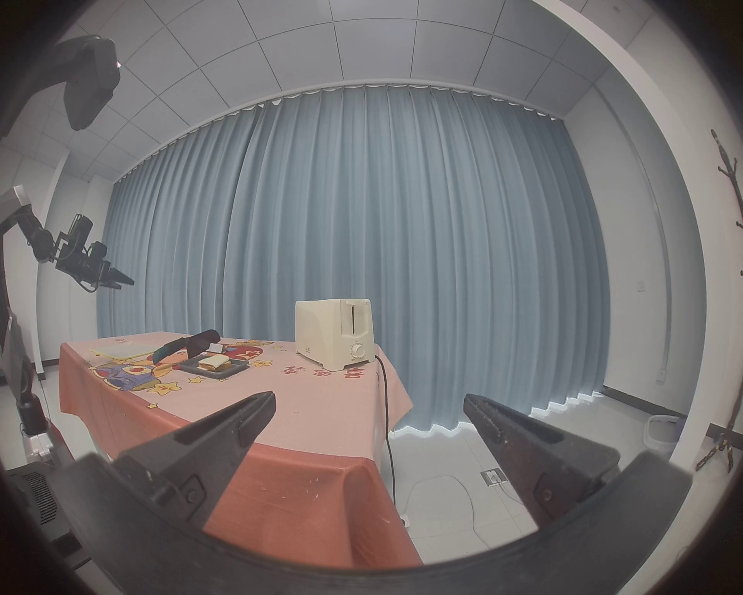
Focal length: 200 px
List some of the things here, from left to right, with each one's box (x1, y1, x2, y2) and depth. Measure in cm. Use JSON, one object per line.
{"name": "blue curtain", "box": [98, 86, 609, 430], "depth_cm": 122.5}
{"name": "black tray", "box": [178, 354, 248, 380], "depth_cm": 37.3}
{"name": "bread slice", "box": [199, 354, 231, 372], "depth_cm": 37.4}
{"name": "white toaster", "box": [295, 299, 375, 371], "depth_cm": 43.3}

